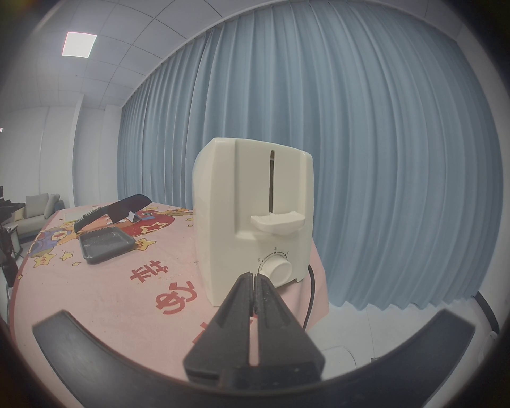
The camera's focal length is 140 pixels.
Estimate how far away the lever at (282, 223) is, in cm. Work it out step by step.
Actual size ≈ 4.5 cm
Edge pixels: (252, 225), (304, 222)
Apparent size = sqrt((304 - 252)^2 + (225 - 222)^2) = 52 px
Distance from the camera = focal length * actual size / apparent size = 140 * 4.5 / 52 = 12.1 cm
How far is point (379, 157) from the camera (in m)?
0.592
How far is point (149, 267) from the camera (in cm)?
16.4
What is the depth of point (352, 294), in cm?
79.3
